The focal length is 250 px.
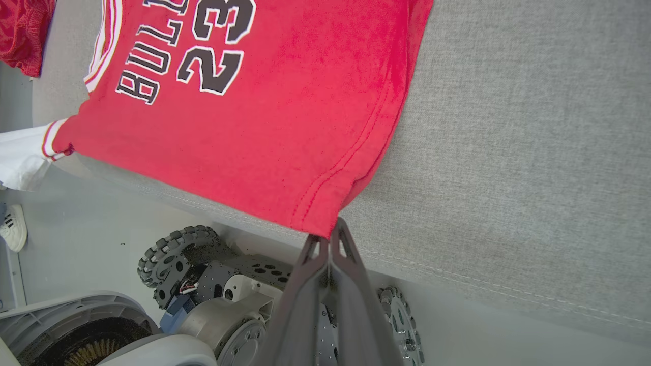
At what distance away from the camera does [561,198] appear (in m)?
0.14

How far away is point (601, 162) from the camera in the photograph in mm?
131

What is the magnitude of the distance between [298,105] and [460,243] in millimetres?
147

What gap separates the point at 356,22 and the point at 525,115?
0.12 meters

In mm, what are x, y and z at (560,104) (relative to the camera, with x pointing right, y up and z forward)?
(135, 57, 139)

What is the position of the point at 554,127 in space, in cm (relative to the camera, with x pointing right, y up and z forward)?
(13.2, 4.4, 14.0)

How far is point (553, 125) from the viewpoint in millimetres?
140

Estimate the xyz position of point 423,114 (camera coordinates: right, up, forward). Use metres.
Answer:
(0.065, 0.059, 0.165)

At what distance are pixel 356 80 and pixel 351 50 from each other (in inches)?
0.80

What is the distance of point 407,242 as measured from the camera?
0.17 meters

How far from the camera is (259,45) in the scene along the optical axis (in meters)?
0.19

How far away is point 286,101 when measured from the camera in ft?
0.62

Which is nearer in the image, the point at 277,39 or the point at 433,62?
the point at 433,62

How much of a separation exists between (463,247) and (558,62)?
122 millimetres

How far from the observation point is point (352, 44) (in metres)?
0.17

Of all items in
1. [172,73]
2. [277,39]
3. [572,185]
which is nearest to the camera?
[572,185]

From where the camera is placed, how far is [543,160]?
0.465 feet

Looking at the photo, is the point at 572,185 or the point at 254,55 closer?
the point at 572,185

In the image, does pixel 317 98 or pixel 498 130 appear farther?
pixel 317 98

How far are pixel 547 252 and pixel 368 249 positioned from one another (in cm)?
10.5

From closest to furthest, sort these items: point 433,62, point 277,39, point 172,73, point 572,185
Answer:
point 572,185 → point 433,62 → point 277,39 → point 172,73

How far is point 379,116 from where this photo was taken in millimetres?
167

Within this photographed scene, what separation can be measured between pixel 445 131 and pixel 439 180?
0.104 feet
